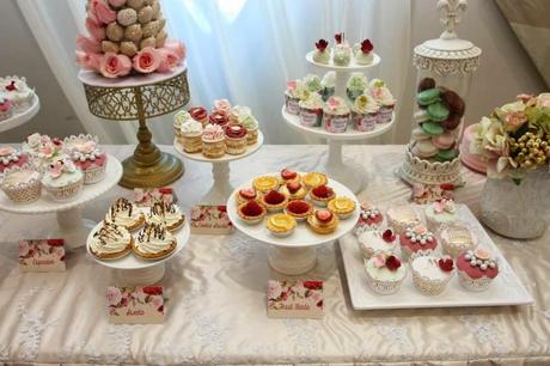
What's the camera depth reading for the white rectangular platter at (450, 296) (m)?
That's 1.28 meters.
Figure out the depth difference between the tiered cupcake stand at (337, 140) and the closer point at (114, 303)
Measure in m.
The gap is 0.34 meters.
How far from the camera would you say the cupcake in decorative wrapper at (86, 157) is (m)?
I'd estimate 1.36 meters.
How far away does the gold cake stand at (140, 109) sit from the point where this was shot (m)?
The camera is 1.57 meters from the gold cake stand at (140, 109).
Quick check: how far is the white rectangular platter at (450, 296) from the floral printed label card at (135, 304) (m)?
Around 0.53 meters, point to point.
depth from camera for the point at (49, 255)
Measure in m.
Its depth is about 1.36 meters.
